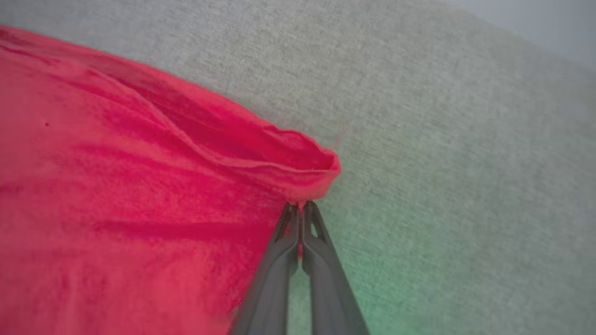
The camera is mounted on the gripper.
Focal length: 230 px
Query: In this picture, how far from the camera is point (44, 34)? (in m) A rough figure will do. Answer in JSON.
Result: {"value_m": 0.14}
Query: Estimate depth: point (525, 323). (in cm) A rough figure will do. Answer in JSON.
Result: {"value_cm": 12}
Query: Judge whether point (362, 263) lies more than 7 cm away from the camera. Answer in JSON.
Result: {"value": true}
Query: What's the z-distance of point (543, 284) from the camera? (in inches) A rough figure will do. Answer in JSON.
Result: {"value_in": 5}
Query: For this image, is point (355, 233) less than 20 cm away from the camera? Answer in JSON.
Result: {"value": true}
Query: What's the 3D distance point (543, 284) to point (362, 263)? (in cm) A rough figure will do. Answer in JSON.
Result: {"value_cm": 10}
